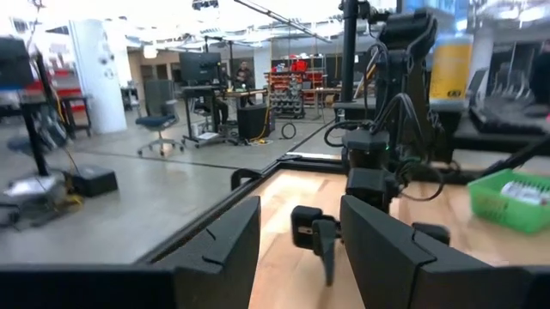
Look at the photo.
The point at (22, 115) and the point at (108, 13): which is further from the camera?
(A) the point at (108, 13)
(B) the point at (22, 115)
A
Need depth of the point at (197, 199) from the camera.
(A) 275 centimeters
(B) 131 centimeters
A
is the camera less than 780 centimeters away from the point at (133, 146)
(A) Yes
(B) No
A
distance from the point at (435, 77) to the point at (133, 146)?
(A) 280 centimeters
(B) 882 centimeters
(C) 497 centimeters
C
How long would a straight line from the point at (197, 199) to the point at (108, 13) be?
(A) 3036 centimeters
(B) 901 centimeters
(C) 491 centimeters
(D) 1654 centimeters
C
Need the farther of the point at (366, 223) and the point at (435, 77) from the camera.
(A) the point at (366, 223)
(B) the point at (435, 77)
B
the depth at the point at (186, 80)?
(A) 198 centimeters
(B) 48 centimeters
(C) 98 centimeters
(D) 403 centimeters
D
